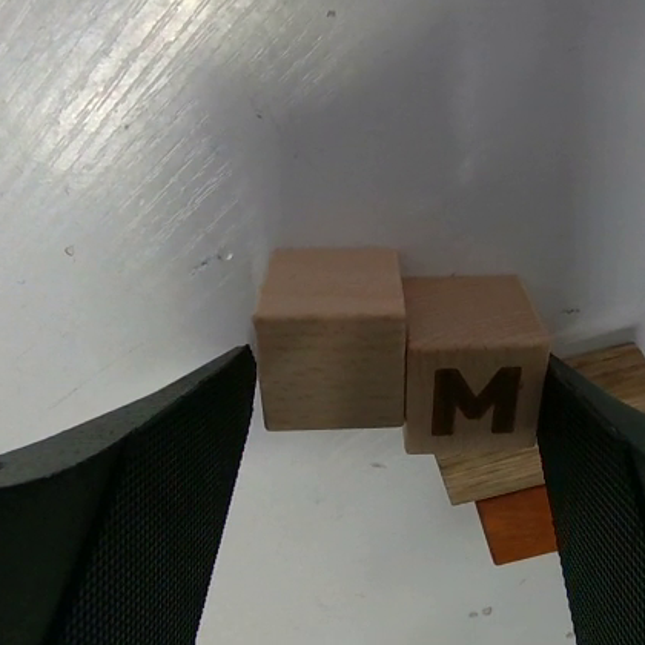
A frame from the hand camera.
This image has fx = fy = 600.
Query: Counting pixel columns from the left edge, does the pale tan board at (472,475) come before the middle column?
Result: no
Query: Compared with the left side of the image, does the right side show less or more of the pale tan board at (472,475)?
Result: more
